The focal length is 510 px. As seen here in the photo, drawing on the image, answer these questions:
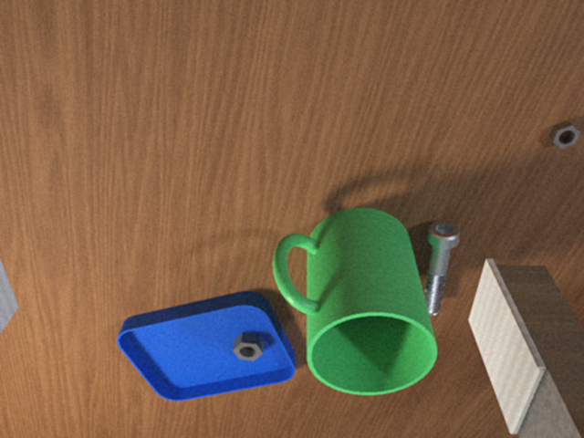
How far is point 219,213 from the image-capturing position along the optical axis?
1.377 ft

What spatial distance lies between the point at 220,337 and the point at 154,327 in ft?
0.212

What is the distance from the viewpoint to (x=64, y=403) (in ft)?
1.934

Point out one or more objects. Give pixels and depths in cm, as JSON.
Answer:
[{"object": "nut", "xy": [568, 138], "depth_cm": 36.7}, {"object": "tray", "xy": [207, 347], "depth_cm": 51.8}, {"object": "bolt", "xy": [438, 261], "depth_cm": 41.9}, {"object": "mug", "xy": [358, 284], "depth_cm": 34.5}]

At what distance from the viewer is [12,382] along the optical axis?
0.567 m

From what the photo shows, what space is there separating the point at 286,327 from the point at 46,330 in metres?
0.240

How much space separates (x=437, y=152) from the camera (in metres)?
0.381

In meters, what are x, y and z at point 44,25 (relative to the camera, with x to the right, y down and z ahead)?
(-0.161, -0.126, 0.332)

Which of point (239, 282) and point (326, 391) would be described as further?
point (326, 391)

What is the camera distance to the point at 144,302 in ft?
1.592

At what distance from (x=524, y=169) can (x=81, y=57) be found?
328 millimetres

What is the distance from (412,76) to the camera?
1.136 feet

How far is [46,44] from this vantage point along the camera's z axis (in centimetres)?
33.9

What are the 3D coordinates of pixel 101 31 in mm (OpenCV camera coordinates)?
(-124, -122, 333)

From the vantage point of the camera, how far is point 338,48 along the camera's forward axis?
0.336 meters

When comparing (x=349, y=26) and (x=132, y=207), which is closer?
(x=349, y=26)

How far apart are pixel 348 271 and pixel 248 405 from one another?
0.299 meters

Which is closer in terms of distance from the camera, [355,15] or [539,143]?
[355,15]
